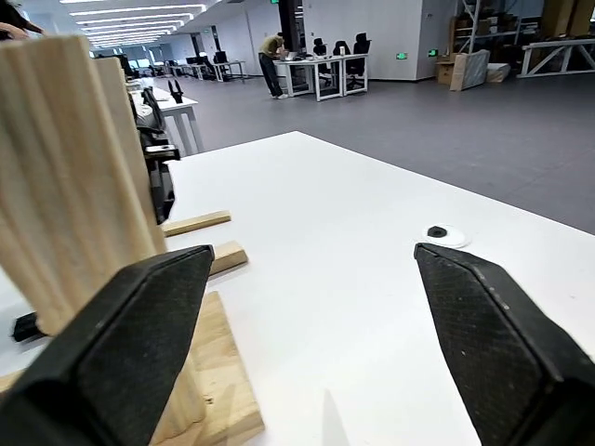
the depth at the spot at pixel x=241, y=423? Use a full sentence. The camera sees the spot at pixel x=241, y=423 at a depth of 19.3 centimeters.
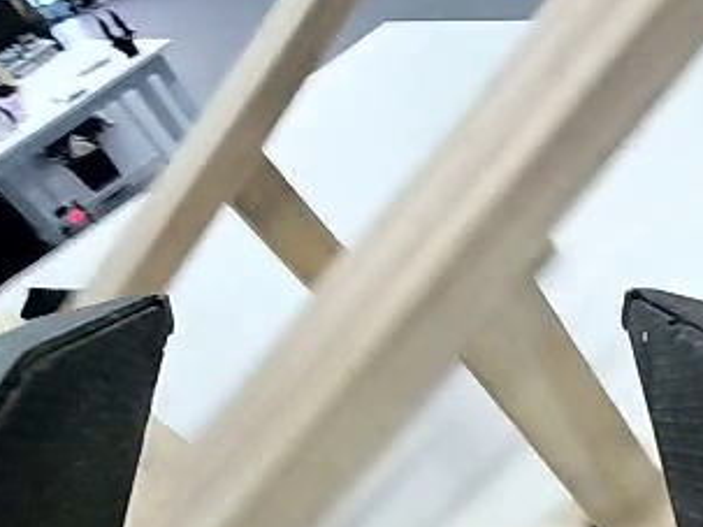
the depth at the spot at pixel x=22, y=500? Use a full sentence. The camera sees the spot at pixel x=22, y=500 at a depth of 6.5 centimeters.
